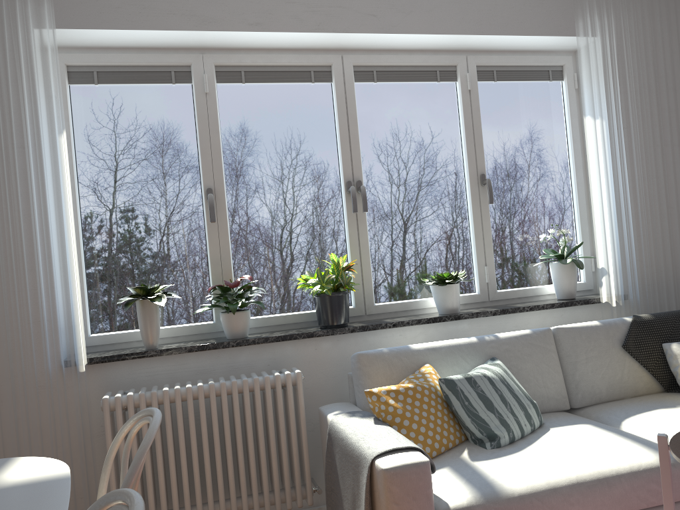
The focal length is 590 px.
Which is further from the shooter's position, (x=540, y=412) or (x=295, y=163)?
(x=295, y=163)

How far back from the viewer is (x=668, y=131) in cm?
345

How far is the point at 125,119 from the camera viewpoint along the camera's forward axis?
300 cm

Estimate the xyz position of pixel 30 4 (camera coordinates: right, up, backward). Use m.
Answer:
(-1.36, 1.15, -2.59)

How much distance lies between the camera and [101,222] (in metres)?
2.96

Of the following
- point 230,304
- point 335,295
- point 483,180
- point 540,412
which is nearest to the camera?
point 540,412

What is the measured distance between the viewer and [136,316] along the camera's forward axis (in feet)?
9.81

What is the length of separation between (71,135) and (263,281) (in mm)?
1199

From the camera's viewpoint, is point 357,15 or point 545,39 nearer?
point 357,15

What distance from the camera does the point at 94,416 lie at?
269cm

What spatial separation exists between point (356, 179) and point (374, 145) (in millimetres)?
243

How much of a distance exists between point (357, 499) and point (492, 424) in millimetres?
652

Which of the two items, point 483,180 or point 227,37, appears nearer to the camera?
point 227,37

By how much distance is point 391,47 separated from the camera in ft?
10.9

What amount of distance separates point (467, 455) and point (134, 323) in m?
1.75

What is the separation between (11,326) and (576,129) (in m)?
3.27

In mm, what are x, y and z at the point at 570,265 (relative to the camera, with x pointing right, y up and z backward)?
(1325, 0, -3389)

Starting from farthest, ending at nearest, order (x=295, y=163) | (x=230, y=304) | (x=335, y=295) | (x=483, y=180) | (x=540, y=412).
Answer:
(x=483, y=180), (x=295, y=163), (x=335, y=295), (x=230, y=304), (x=540, y=412)

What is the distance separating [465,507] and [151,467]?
55.2 inches

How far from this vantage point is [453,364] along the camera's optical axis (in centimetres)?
274

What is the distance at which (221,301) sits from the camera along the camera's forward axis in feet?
9.22

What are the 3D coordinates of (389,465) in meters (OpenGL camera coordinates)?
(0.16, -0.64, -1.87)

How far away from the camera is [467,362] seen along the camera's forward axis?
2757mm
